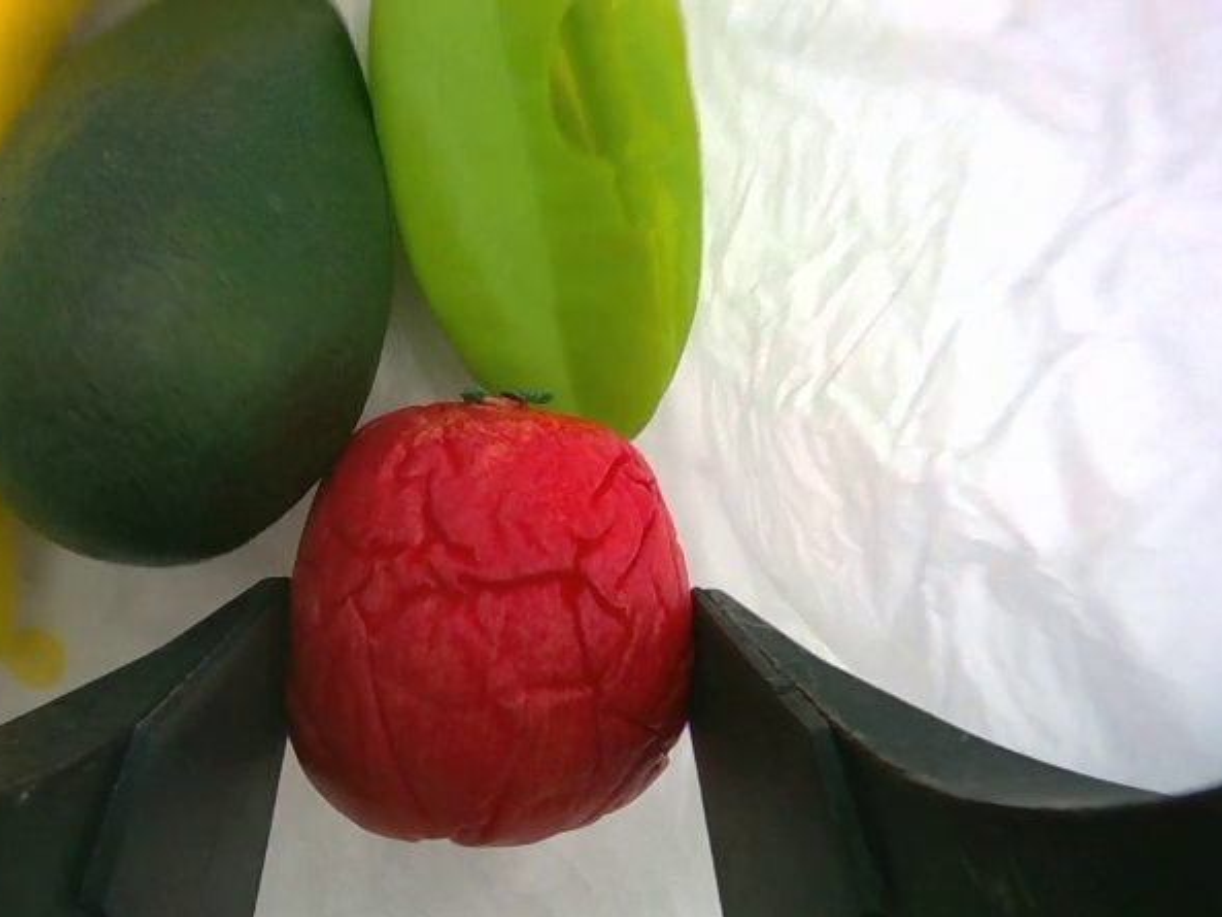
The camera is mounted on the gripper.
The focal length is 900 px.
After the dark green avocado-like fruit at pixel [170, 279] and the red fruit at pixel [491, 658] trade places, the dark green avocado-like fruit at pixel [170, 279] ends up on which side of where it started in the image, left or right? Right
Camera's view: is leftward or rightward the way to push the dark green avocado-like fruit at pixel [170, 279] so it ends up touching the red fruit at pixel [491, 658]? Rightward
